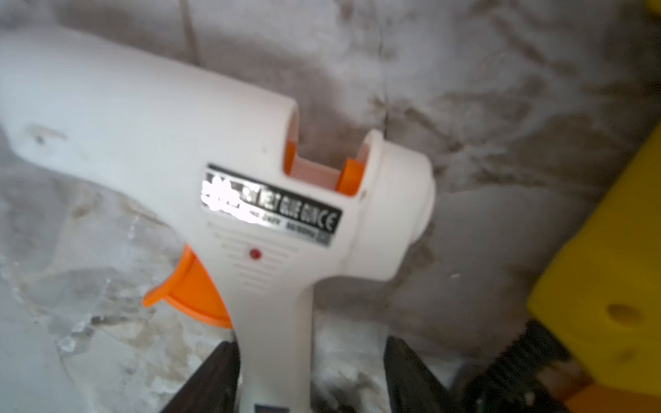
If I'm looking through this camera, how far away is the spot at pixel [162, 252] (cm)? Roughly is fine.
8
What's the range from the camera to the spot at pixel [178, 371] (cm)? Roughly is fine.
10
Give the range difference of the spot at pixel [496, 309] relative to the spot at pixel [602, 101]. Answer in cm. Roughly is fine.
2
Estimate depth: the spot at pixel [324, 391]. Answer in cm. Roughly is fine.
10
